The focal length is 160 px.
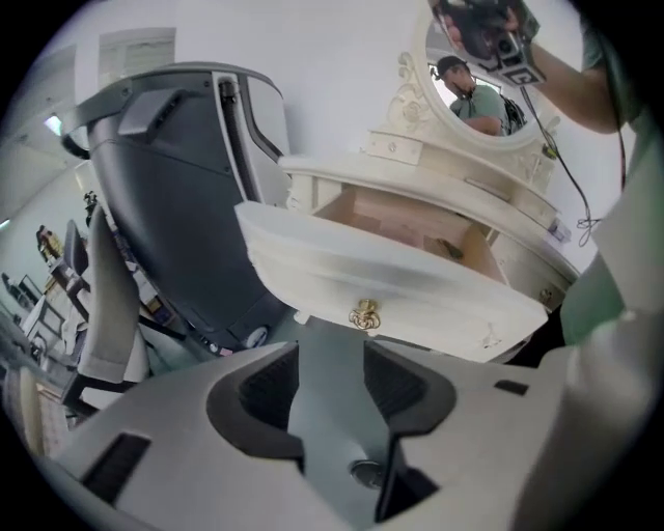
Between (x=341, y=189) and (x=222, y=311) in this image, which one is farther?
(x=222, y=311)

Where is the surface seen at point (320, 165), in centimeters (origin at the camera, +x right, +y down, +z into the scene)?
(-2.0, -20.2, 28.4)

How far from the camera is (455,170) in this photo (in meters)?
0.414

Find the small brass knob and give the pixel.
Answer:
(364, 315)

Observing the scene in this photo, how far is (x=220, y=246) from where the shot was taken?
410mm

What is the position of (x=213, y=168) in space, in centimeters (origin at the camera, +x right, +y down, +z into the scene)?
(-29.8, -24.8, 30.7)

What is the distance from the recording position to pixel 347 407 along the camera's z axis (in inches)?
20.53

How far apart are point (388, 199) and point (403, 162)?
7.81 inches

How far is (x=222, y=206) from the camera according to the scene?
1.227 feet

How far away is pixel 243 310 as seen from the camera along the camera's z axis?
0.560 metres

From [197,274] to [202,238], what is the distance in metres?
0.110

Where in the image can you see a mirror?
(472, 114)

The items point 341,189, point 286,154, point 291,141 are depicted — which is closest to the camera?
point 341,189

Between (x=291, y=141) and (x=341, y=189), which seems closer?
(x=341, y=189)

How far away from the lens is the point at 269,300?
667 millimetres

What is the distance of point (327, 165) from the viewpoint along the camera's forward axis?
27.9cm

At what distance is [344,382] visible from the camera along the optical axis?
0.584 m

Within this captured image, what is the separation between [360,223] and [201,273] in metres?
0.480

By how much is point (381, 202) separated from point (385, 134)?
0.848ft
